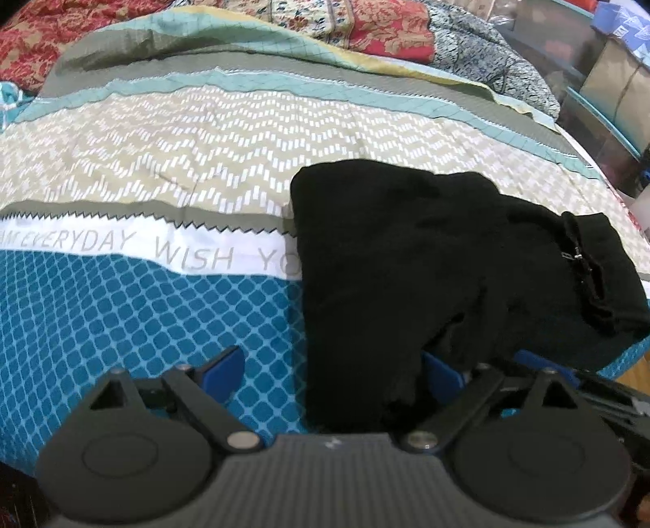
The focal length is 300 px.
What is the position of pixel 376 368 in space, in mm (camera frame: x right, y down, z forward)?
(19, 39, 127)

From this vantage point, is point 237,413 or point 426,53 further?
point 426,53

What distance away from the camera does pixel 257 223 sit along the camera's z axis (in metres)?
0.227

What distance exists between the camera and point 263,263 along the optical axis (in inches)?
8.15

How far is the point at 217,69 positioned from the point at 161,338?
0.469 metres

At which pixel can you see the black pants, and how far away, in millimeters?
(427, 260), 160 millimeters

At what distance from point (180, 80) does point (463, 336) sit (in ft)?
1.715

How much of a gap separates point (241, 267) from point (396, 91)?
45.4 centimetres

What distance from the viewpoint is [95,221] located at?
18.9 cm

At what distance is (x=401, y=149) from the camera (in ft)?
1.121

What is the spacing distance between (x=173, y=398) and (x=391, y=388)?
85 mm

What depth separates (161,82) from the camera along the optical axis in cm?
36.4

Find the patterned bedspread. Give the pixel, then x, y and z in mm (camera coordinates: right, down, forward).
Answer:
[162,171], at (-155, -97, 231)

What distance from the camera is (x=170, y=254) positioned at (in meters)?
0.196

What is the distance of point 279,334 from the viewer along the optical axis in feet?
0.589

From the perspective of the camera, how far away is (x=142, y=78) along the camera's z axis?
1.219 ft

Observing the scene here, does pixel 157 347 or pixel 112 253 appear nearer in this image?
pixel 157 347

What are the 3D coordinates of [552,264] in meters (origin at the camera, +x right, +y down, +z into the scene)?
(0.220, -0.014, 0.244)

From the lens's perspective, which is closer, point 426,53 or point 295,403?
point 295,403
